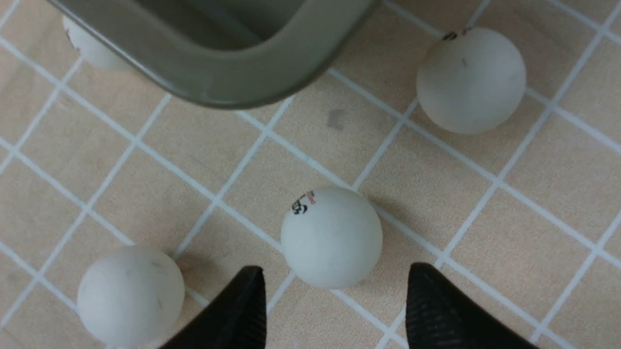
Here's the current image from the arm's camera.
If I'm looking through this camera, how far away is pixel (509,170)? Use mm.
191
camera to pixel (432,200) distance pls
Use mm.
193
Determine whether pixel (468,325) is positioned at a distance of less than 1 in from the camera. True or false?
False.
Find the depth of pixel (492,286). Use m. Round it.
0.19
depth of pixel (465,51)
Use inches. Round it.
6
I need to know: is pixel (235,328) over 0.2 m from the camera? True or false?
False.
